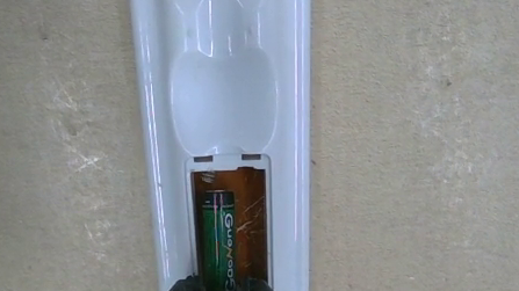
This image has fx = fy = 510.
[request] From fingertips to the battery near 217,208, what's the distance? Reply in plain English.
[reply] Distance from the claw tips to the battery near 217,208 is estimated at 1.9 centimetres.
